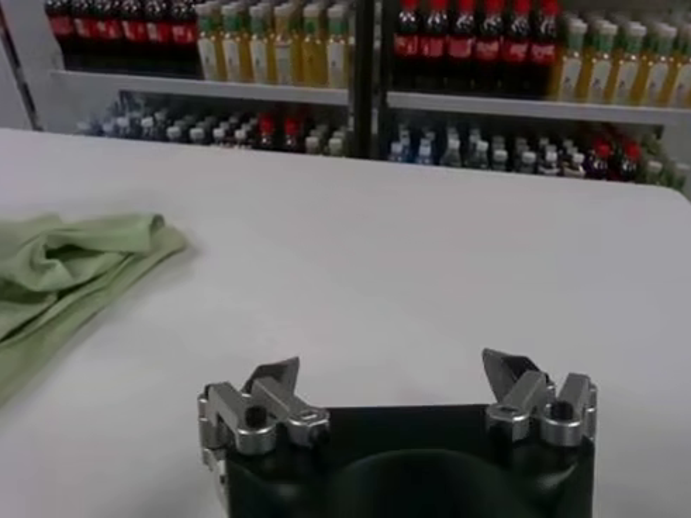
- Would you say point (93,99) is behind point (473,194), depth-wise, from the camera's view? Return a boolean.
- True
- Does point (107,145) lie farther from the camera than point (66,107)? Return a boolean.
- False
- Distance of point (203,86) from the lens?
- 53.9 inches
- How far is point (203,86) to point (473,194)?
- 41.9 inches
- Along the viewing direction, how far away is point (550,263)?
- 17.2 inches
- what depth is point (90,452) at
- 11.1 inches
